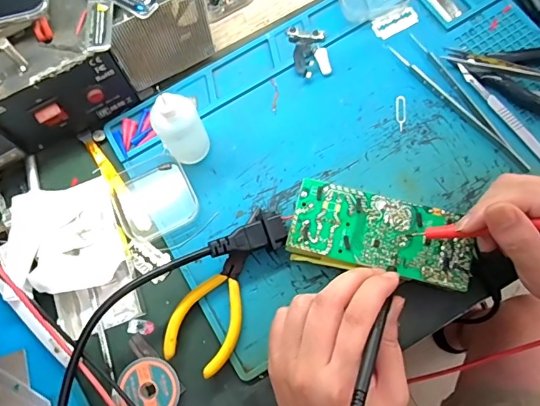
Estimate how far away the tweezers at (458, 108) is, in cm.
37.8
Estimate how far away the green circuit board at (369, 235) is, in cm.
34.1
